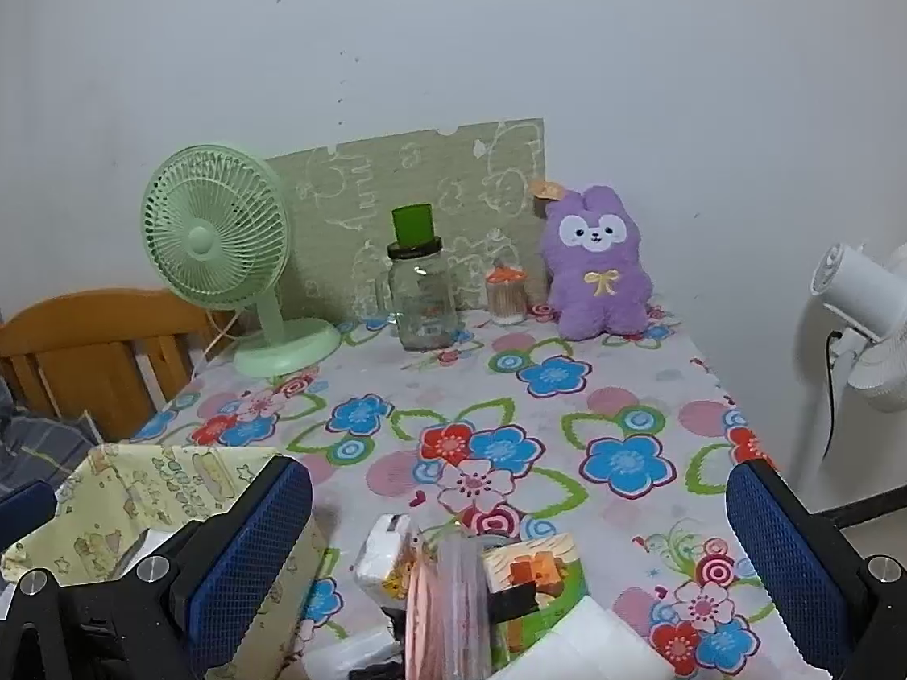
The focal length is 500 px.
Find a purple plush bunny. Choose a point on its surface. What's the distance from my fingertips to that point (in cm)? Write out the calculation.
Where the fingertips would meet: at (523, 456), depth ≈ 12.9 cm
Purple plush bunny: at (595, 264), depth ≈ 63.3 cm
Forward = object depth − fingertip depth = 63.3 − 12.9 = 50.4 cm
Right of the fingertips ≈ 9.7 cm
Down from the fingertips ≈ -10.8 cm
Total distance = √(forward² + right² + down²) = √(50.4² + 9.7² + (-10.8)²) = 52.4 cm
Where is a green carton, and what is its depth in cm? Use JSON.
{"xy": [538, 574], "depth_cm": 24.6}
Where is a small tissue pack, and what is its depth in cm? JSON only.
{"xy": [383, 558], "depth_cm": 24.0}
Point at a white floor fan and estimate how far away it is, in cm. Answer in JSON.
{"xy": [893, 324], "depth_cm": 58.7}
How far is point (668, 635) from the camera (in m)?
0.245
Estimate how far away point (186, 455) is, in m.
0.296
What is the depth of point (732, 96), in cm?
66.3
